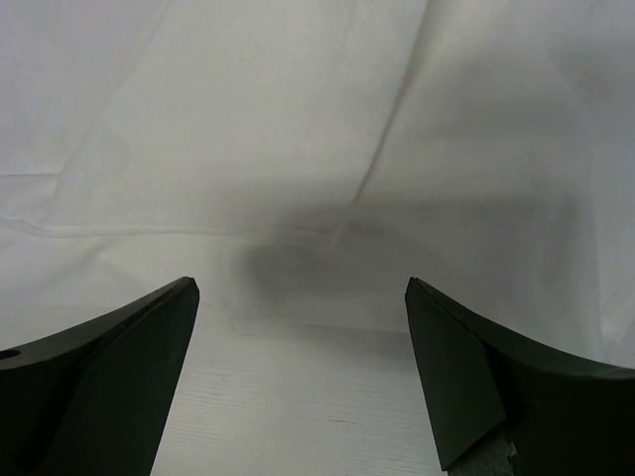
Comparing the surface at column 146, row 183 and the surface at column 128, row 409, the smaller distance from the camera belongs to the surface at column 128, row 409.
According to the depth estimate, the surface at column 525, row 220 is 153 mm from the camera.
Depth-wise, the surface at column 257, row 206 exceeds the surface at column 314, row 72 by 30 mm.
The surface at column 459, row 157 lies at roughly 149 mm from the camera.
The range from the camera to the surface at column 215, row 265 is 199 mm.
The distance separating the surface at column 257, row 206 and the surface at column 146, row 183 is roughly 58 mm.
